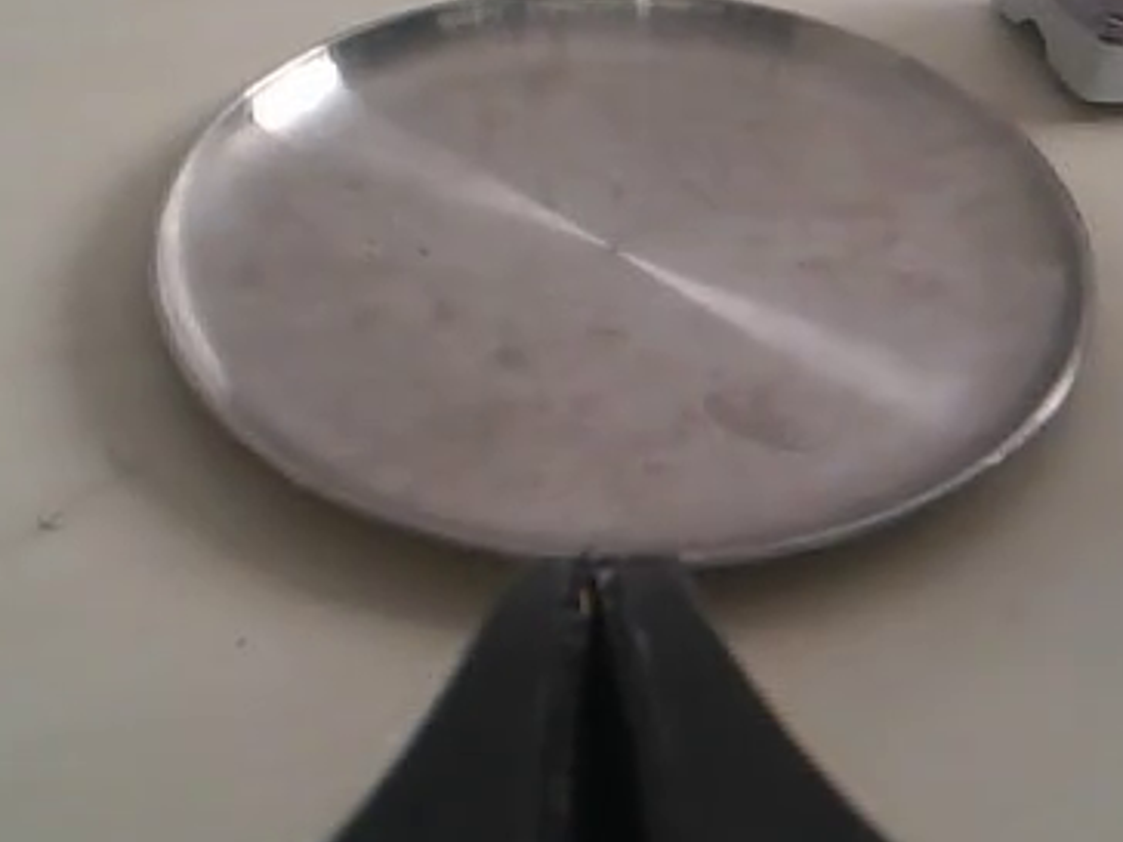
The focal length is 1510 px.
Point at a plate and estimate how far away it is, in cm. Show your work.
Position in the image: (541, 272)
Edge pixels: (158, 257), (1090, 291)
Span in pixels = √((1090 − 158)² + (291 − 257)²) = 933 px
True span ≈ 25.4 cm
Depth = focal length × true span / span in pixels = 1510 × 25.4 / 933 = 41.1 cm
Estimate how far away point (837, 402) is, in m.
0.39
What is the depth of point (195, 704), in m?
0.32
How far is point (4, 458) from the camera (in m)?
0.38
